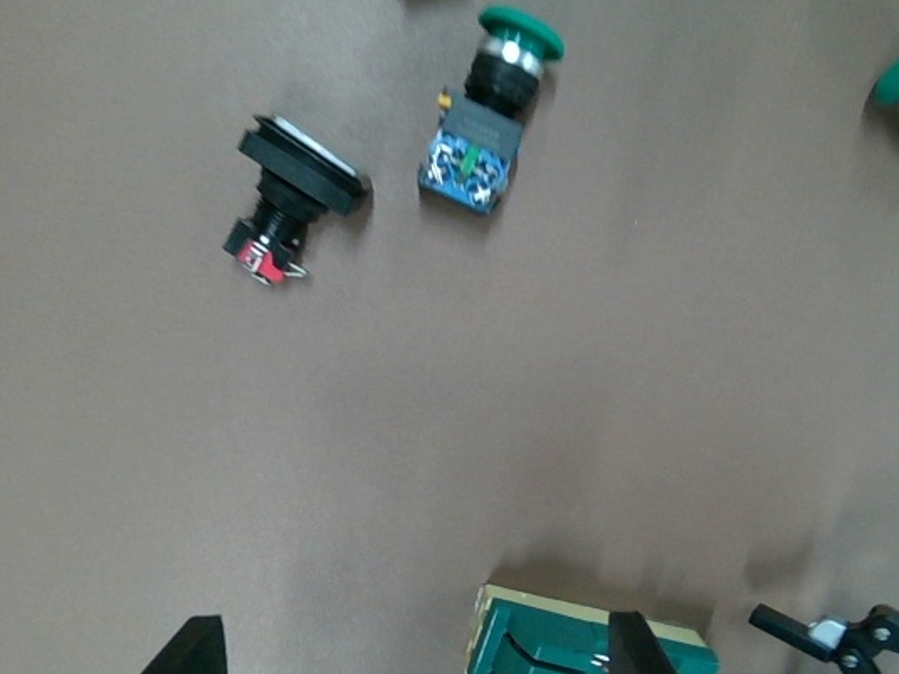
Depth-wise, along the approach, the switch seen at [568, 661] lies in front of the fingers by 12.1 cm.
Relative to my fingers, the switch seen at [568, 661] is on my right.
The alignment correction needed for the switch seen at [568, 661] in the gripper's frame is 6.1 cm to the right and 7.9 cm down.
